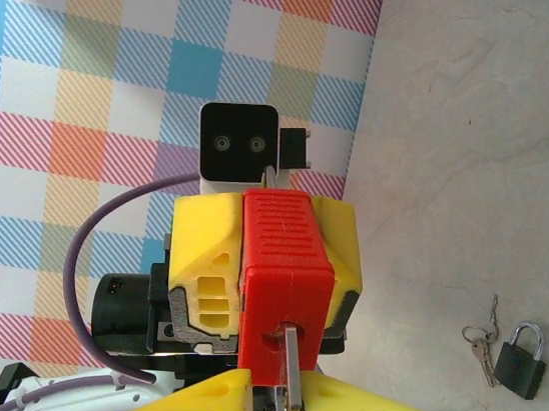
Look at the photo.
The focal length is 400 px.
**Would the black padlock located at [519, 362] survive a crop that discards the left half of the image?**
Yes.

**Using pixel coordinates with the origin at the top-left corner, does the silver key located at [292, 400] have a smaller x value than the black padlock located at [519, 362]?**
Yes.

